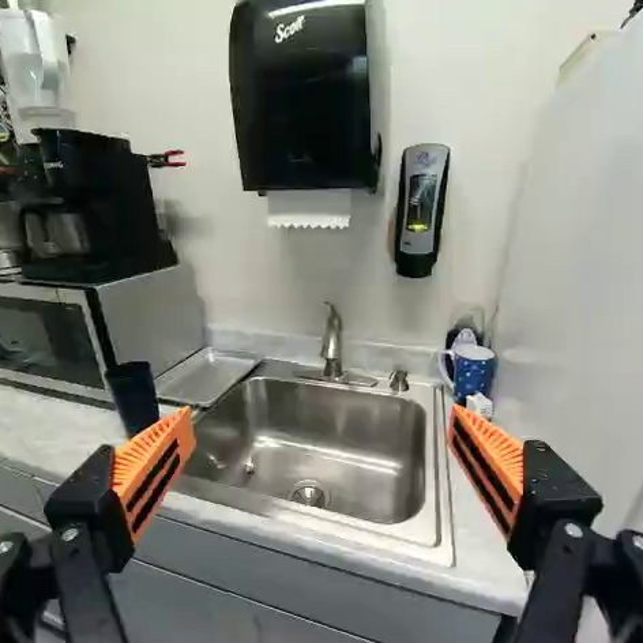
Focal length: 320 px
To carry the soap dispenser seen at (421, 211) over to the black cup, should the arm head toward the right side of the frame?
Answer: no
If the wrist camera were aimed at the black coffee maker, which way should it pan to aim at the paper-towel dispenser seen at (301, 104), left or right?
Answer: right
Cropping away the lower part of the picture bit by bit, which of the faucet or the paper-towel dispenser seen at (301, 104) is the last to remain?
Answer: the paper-towel dispenser
Would shoving the black coffee maker leftward bring it closer to the middle of the picture?
Answer: no
